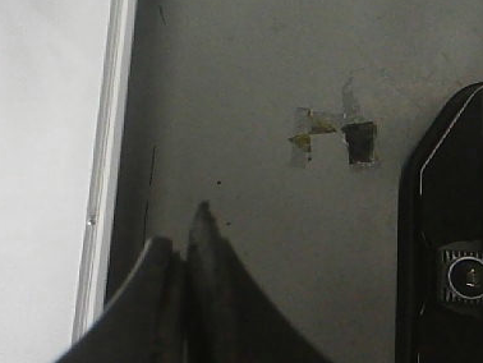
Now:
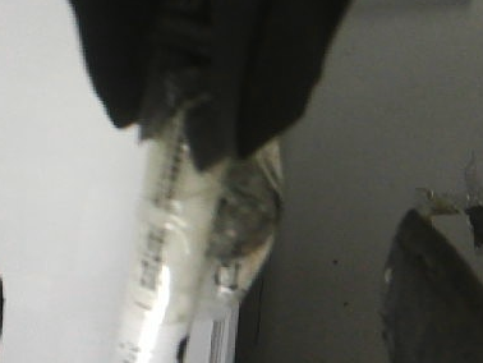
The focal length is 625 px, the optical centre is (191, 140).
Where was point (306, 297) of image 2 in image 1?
[188, 217]
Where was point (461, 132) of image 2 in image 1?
[341, 50]
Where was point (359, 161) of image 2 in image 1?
[242, 80]
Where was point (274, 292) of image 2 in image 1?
[157, 213]
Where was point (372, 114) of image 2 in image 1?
[256, 31]
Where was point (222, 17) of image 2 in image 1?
moved
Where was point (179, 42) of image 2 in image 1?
moved
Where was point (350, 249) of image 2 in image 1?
[232, 169]
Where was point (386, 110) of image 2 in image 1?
[270, 27]
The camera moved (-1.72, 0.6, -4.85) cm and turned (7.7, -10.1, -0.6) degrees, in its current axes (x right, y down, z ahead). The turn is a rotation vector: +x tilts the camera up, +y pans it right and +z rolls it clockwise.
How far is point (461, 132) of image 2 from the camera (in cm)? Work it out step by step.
Match in image 1: (341, 50)
Lens distortion: small
Without the rotation = (341, 50) rotated by (-7.7, 10.1, 0.6) degrees = (462, 134)
Disparity in y = 134 - 132 = 2 px, too small to triangulate
Depth ~ 102.3 cm
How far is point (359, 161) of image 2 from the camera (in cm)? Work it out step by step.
Match in image 1: (242, 80)
Lens distortion: small
Without the rotation = (242, 80) rotated by (-7.7, 10.1, 0.6) degrees = (356, 165)
Disparity in y = 165 - 161 = 4 px, too small to triangulate
Depth ~ 107.3 cm
